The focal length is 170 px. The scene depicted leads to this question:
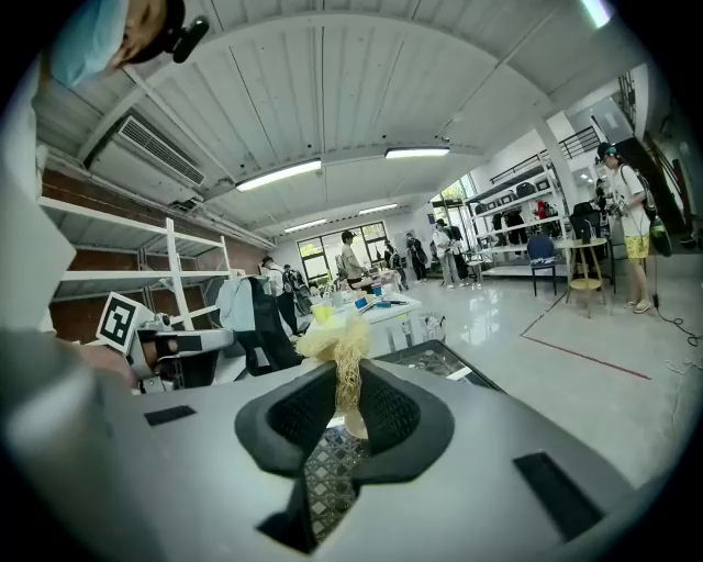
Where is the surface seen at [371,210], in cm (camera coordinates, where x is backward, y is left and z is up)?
(-452.0, -64.9, 190.2)

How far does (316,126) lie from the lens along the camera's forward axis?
1.667 metres

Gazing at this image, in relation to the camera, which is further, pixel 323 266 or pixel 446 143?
pixel 323 266

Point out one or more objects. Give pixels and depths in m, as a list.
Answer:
- scrubber [342, 355]: 0.101 m

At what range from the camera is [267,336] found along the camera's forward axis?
109.6cm

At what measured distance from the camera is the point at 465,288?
9.907ft

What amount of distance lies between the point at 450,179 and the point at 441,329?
4550 millimetres

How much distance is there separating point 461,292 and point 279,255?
15.158ft

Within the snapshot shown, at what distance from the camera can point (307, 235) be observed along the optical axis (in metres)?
4.575

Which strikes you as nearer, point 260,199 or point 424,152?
point 424,152

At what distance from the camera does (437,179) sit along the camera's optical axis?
3837 millimetres

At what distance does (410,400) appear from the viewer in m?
0.061

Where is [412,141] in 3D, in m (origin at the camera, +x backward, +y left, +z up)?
(-2.276, -1.089, 2.336)

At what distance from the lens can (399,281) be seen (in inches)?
113.24

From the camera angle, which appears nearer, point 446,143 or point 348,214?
point 446,143

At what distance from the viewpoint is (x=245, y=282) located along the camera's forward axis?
1.023m

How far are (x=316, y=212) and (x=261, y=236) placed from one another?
1.779 m

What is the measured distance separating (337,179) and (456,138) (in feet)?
8.080
